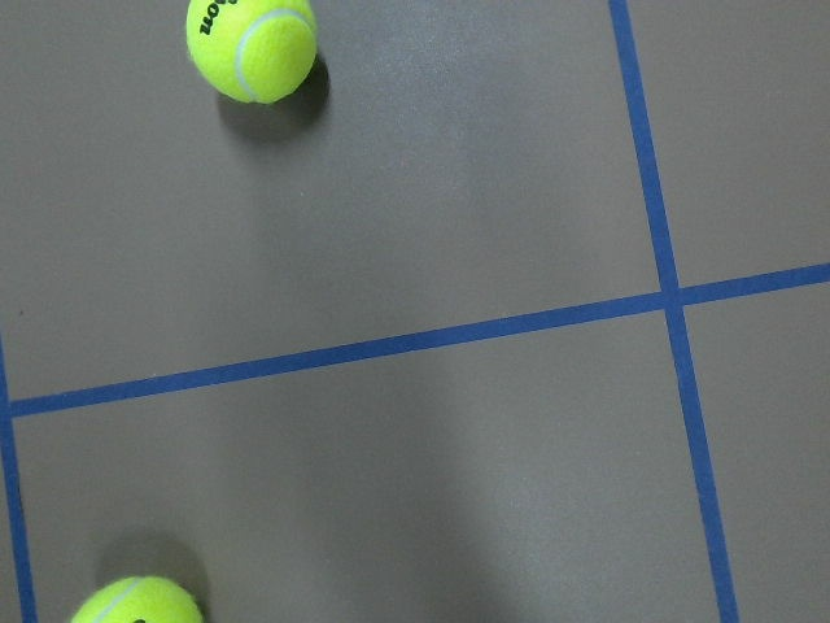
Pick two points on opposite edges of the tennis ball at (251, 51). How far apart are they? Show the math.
Real size: about 6.5 cm
Edge pixels: (189, 51), (315, 51)
Size in pixels = 315 - 189 = 126 px
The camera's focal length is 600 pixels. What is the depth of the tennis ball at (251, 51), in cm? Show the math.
Distance from the camera = focal length * real size / size in pixels = 600 * 6.5 / 126 = 31.0 cm
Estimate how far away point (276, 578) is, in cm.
35.0
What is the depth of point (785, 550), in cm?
32.7
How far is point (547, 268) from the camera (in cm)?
34.2
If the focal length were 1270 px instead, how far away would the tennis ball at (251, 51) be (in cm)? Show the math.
Distance from the camera = focal length * real size / size in pixels = 1270 * 6.5 / 126 = 65.5 cm
